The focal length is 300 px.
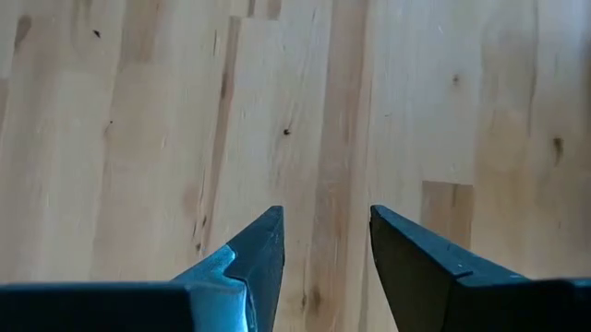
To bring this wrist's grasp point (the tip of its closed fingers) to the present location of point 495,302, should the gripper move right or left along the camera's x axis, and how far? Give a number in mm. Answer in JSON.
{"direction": "right", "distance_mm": 20}

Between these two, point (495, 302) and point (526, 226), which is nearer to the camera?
point (495, 302)

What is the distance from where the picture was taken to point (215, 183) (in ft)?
0.793

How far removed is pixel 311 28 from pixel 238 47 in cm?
6.4

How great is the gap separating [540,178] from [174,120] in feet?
1.014

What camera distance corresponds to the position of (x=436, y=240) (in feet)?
0.249

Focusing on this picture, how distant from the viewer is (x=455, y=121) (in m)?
0.250

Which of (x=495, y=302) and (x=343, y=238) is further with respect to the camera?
(x=343, y=238)

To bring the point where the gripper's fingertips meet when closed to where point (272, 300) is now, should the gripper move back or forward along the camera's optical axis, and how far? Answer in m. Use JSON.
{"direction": "back", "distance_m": 0.025}

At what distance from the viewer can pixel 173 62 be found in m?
0.248

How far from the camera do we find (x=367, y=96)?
0.819 ft

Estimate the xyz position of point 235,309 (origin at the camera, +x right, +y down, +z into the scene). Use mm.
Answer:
(-12, 25, 52)

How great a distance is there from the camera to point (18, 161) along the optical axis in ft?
0.782

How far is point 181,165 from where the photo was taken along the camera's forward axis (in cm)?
24.2

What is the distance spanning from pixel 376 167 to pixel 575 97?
0.602ft

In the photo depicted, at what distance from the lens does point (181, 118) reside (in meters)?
0.245

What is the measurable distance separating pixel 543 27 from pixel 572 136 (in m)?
0.098

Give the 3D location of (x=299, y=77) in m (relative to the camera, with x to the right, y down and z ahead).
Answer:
(-0.001, -0.076, 0.250)

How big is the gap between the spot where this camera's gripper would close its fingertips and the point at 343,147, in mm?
144

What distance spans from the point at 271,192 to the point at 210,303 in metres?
0.202

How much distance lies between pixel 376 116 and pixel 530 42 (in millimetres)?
151

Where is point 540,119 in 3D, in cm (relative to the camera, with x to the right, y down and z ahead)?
(20.4, -4.1, 25.1)

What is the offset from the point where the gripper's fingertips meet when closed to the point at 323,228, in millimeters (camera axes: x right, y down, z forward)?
(8, 30, 133)

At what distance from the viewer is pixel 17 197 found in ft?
0.775
